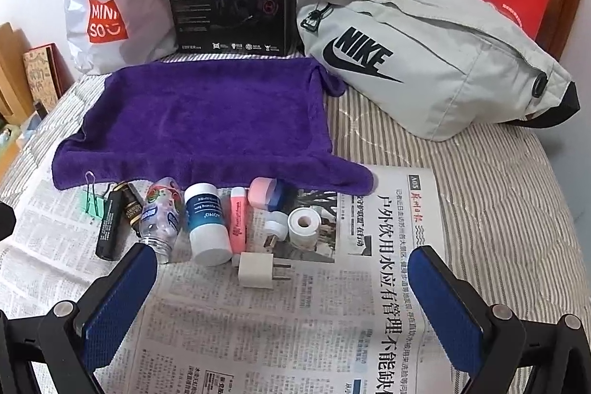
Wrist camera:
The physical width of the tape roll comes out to 3 cm.
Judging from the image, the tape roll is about 4 cm long.
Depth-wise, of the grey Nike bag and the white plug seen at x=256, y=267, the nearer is the white plug.
